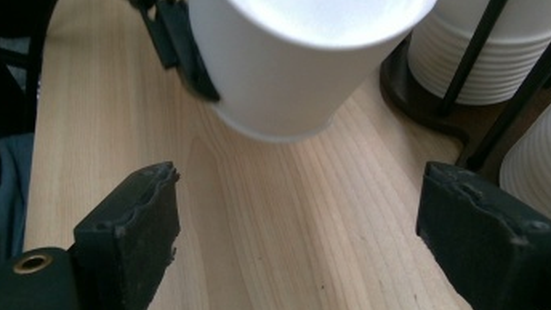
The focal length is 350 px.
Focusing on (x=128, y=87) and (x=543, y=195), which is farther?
(x=128, y=87)

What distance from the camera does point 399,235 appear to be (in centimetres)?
19.2

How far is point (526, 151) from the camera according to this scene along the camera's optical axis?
0.165m

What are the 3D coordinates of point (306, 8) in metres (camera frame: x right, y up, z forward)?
(0.007, 0.034, 0.082)

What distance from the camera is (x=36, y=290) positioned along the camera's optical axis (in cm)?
5.5

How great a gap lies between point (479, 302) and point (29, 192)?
0.276 meters

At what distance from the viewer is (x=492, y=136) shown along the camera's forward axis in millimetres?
172

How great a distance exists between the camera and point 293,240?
199 millimetres

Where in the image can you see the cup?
[300, 45]

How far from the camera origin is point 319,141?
0.230m

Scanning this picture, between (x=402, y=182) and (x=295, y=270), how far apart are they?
0.269 ft

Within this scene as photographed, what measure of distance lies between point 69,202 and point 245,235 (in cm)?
12.7

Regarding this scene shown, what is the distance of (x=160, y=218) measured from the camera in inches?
3.19

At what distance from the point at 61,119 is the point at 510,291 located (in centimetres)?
30.3

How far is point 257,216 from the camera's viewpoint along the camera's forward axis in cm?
21.0

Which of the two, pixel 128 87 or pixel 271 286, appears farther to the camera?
pixel 128 87

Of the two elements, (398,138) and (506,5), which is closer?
(506,5)

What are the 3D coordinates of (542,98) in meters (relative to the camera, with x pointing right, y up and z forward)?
(0.160, 0.034, 0.211)
